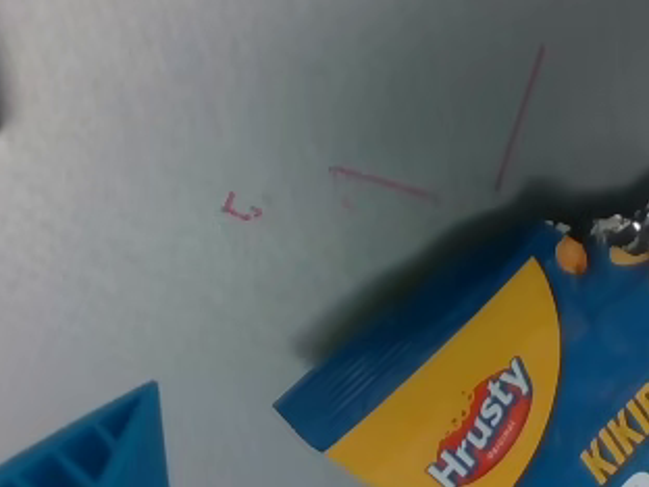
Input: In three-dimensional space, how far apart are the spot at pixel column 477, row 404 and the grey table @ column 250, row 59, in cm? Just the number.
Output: 12.2
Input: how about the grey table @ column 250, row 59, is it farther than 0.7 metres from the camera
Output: No.
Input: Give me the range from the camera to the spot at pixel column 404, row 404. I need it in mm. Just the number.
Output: 368
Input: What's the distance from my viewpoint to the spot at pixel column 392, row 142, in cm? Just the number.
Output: 38.0
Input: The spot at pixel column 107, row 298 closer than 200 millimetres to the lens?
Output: No.
